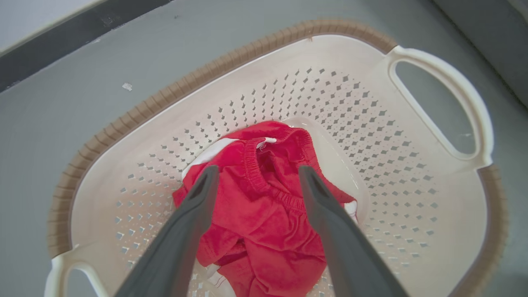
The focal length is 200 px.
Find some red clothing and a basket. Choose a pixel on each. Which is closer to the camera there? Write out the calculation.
Red clothing: pixel (264, 214), depth: about 21.3 cm
Basket: pixel (206, 74), depth: about 14.0 cm
Compare the depths: 14.0 < 21.3
Answer: basket
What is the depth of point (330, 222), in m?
0.072
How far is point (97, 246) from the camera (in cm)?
13.7
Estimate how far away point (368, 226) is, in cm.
24.1
